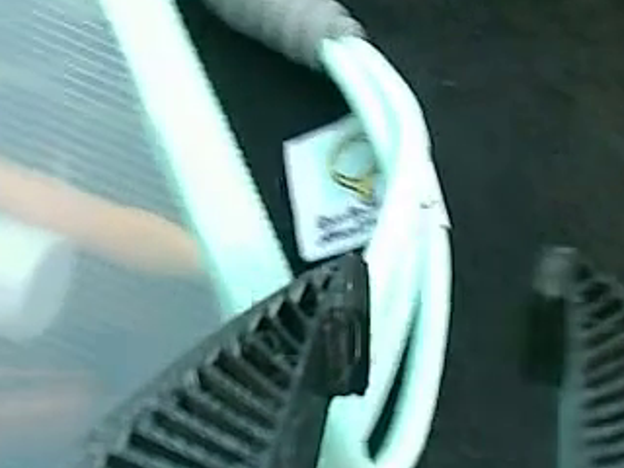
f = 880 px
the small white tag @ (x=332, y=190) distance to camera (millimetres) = 189
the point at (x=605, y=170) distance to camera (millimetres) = 197
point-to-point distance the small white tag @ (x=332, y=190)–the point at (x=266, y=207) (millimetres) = 15
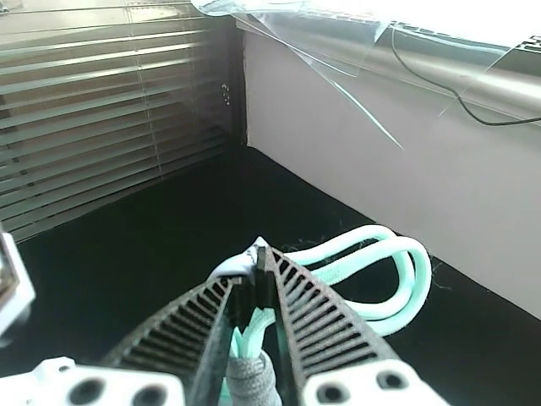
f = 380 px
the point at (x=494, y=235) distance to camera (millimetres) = 534
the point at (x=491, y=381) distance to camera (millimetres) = 464
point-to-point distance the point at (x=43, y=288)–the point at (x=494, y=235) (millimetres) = 674
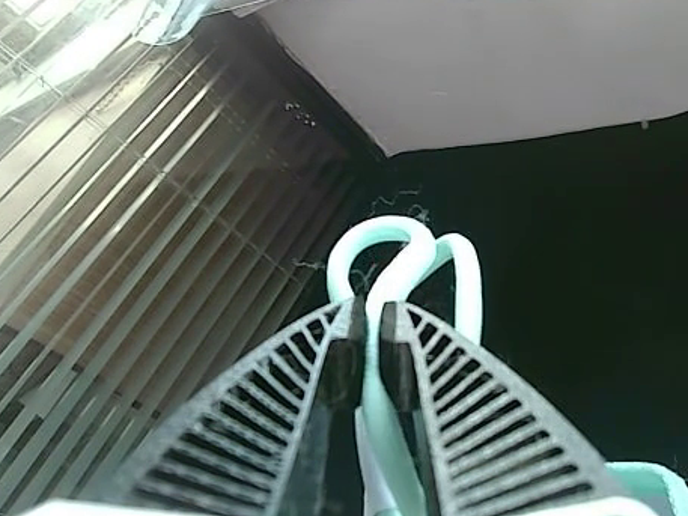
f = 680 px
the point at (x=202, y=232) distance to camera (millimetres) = 667
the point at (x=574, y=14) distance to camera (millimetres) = 479
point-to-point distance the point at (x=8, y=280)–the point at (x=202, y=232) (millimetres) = 169
